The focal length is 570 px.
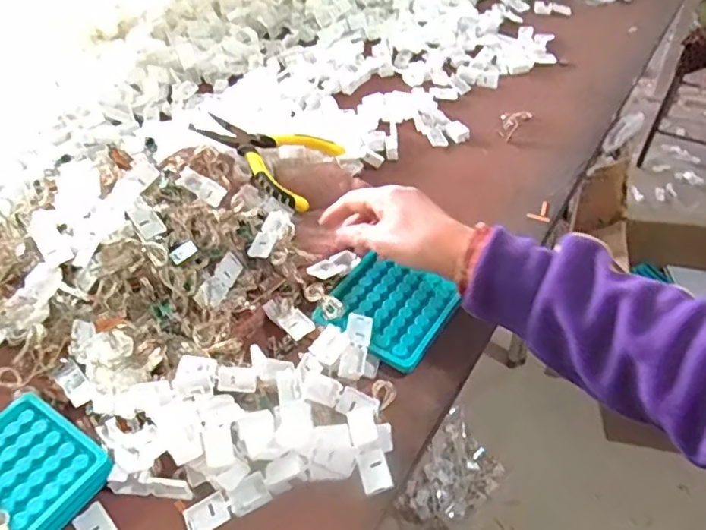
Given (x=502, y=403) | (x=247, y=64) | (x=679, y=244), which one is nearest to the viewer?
(x=247, y=64)

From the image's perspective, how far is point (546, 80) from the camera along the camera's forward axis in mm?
761

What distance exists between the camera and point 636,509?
1050mm

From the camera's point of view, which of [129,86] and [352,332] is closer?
[352,332]

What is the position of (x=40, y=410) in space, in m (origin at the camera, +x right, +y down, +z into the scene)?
(-0.224, 0.104, 0.413)

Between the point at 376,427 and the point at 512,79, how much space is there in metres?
0.543

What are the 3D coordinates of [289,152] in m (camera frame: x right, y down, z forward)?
(-0.067, -0.118, 0.603)

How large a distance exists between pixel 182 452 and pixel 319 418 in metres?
0.096

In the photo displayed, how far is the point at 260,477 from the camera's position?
0.383m

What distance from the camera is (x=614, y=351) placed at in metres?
0.355

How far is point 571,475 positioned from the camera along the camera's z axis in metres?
1.092

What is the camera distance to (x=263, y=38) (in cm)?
88.1

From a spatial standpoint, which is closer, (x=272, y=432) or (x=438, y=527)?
(x=272, y=432)

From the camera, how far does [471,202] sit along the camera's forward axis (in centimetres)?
61.1

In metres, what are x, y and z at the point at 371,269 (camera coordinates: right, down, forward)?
(0.017, 0.004, 0.511)

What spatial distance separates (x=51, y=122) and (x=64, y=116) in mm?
17

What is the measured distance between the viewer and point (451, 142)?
2.186ft

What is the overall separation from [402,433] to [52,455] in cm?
24.1

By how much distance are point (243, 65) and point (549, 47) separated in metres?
0.433

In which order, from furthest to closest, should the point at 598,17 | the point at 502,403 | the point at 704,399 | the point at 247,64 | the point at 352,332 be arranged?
the point at 502,403
the point at 598,17
the point at 247,64
the point at 352,332
the point at 704,399

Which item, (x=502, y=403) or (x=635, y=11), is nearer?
(x=635, y=11)

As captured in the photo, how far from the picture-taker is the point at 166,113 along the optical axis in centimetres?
73.4

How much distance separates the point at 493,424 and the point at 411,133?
2.274 ft
